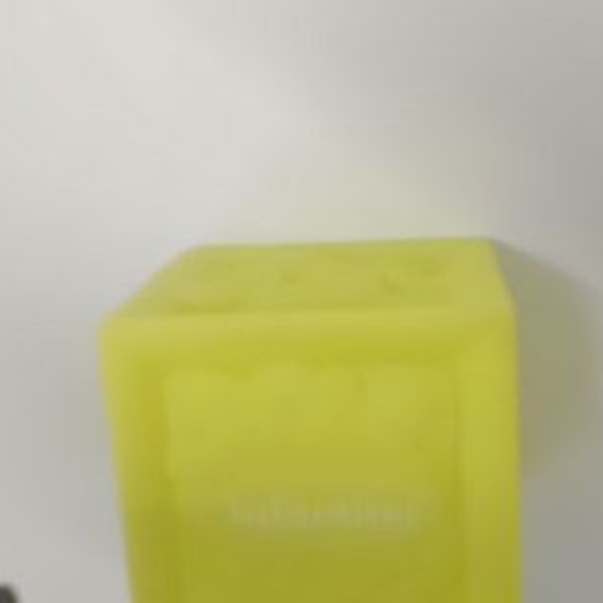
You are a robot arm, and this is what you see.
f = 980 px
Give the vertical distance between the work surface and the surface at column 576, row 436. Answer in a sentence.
Its height is 0.0cm.
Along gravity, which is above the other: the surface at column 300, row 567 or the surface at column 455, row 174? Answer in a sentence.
It's the surface at column 300, row 567.
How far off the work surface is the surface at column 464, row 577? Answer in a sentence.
Its height is 5.1cm.
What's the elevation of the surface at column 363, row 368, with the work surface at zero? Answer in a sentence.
Its height is 5.0cm.
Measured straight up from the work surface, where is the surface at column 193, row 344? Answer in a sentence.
It's 5.0cm up.
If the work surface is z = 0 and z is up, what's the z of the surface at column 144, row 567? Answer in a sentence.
It's 5.0cm up.
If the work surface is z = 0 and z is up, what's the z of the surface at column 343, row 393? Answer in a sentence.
It's 5.0cm up.
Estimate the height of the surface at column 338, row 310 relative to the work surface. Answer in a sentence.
Its height is 4.8cm.
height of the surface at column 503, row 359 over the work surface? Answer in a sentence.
Its height is 5.0cm.
